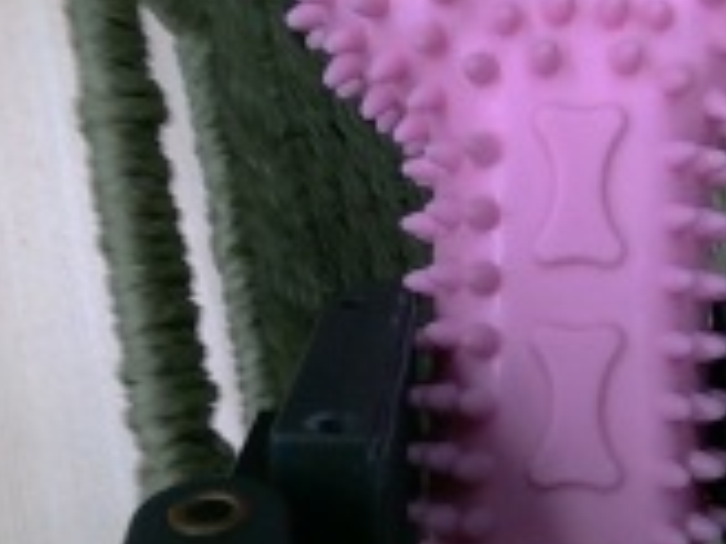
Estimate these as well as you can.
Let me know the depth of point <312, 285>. About 22.6 cm.
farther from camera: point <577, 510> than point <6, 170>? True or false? False.
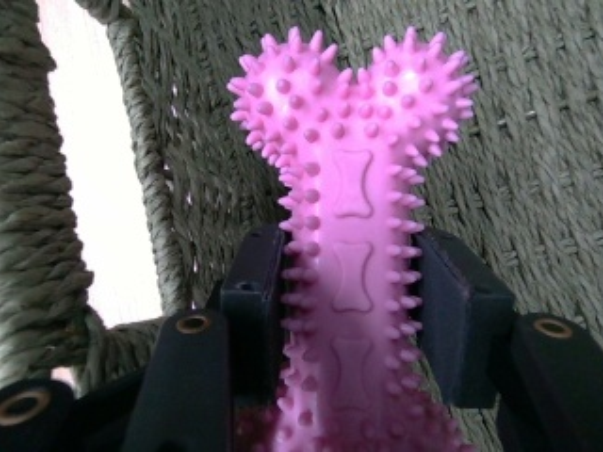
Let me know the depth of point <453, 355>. About 7.0 cm.
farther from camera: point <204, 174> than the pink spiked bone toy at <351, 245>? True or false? True.
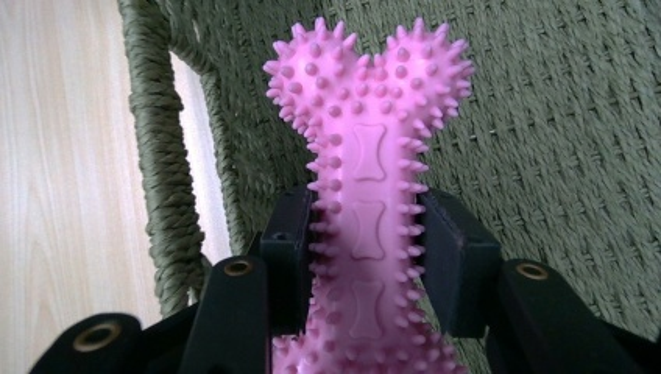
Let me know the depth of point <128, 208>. About 22.7 cm.
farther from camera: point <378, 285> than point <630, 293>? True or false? False.
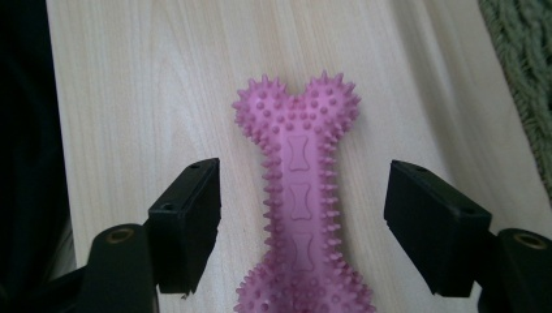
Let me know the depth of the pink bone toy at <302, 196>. About 12.1 cm.
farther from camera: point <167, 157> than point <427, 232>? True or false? True.
